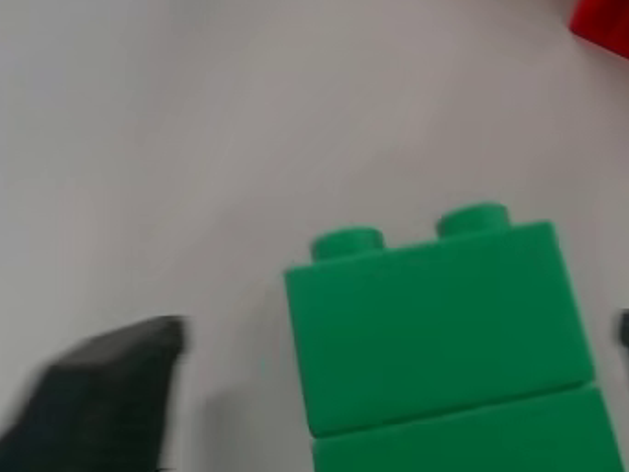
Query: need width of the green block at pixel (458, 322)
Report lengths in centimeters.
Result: 2.1
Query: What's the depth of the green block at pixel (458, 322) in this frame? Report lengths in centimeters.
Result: 8.8
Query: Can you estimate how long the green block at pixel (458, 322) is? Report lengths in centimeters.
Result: 3.4
